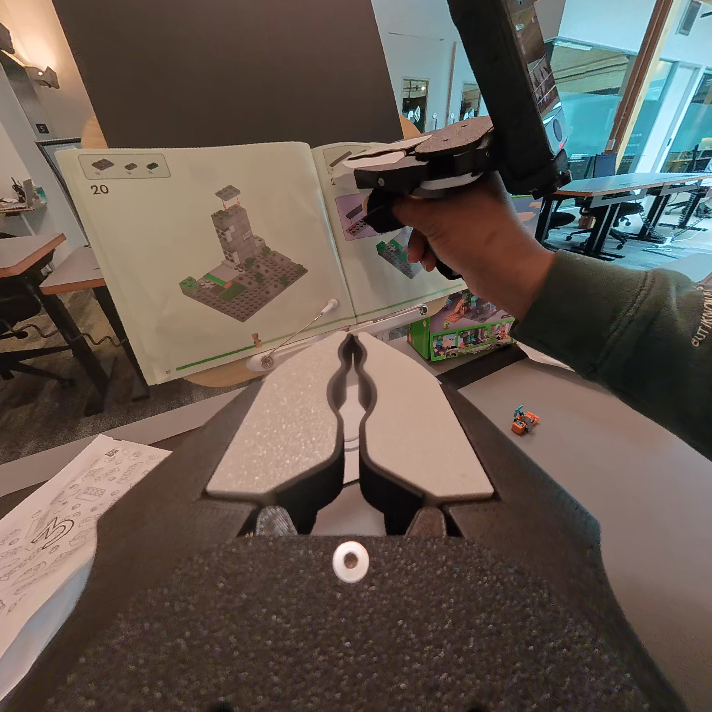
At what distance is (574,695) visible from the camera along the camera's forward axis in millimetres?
37

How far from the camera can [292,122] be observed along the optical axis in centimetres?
28.2

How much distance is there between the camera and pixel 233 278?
26.4 cm

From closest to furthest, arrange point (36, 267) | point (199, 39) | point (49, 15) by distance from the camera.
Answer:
point (199, 39) < point (36, 267) < point (49, 15)

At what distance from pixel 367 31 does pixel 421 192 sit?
0.25 metres

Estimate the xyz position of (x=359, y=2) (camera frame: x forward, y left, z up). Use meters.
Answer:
(0.315, -0.004, 0.372)

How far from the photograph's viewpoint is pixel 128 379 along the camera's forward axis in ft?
5.71

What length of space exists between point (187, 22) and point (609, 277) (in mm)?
373

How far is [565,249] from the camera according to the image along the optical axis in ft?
12.49

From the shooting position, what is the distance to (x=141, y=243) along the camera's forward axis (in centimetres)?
23.2

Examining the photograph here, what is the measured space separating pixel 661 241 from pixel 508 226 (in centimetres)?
536.9

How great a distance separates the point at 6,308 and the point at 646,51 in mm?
6486

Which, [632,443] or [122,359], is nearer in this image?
[632,443]

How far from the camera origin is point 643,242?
3858 mm

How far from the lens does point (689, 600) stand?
0.25 meters

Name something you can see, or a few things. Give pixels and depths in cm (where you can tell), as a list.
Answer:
- grey table (577,481): 34.7 cm
- dark panel (231,77): 25.6 cm
- open pale-green instruction booklet (216,250): 25.7 cm
- white wire holder (293,346)
- green set box (462,335): 55.2 cm

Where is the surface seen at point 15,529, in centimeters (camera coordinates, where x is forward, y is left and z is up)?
(30.8, 35.1, -17.9)

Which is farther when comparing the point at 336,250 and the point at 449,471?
the point at 336,250
